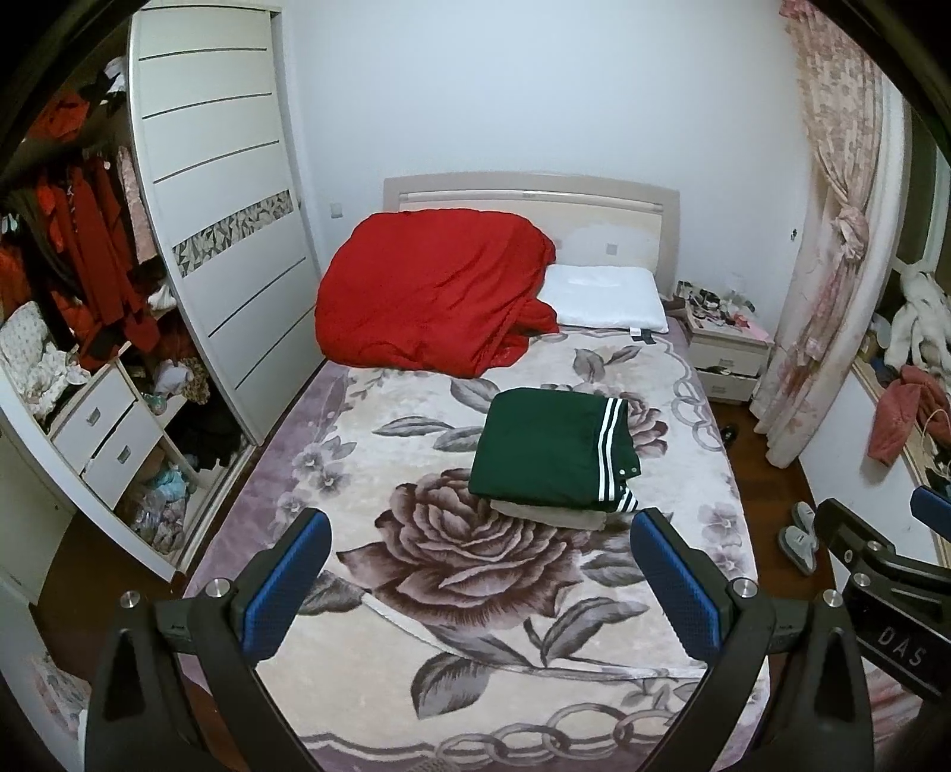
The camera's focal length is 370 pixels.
**Quick check: width of the folded green garment at (550,454)? Reply in plain English.**
Maybe 31.3 cm.

**How far does the folded green garment at (550,454) lie from the point of view of this shot? Reply in plain English.**
About 68.1 cm from the camera.

